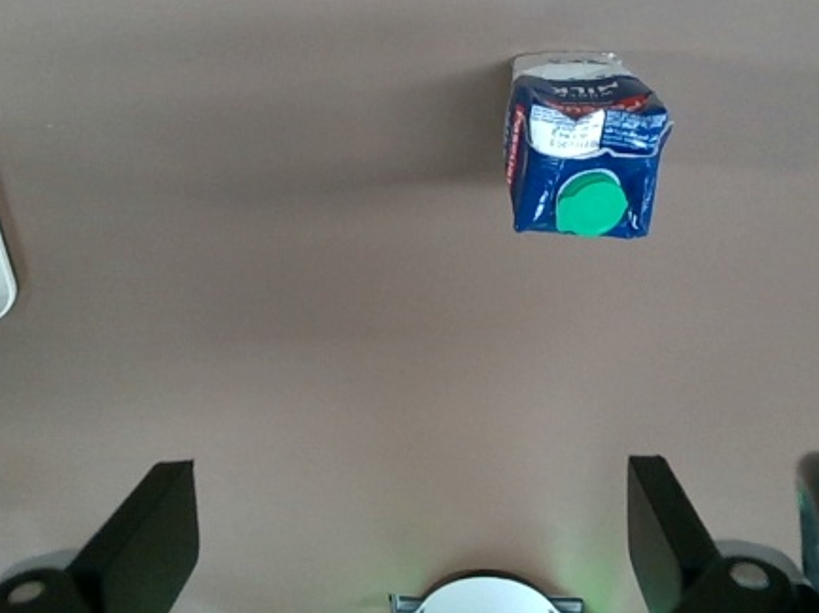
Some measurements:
tool tip to the milk seen at (587, 169) along axis:
18.3 centimetres
pre-approach fingertip alignment for the milk seen at (587, 169):
Right 7.1 centimetres and up 5.5 centimetres
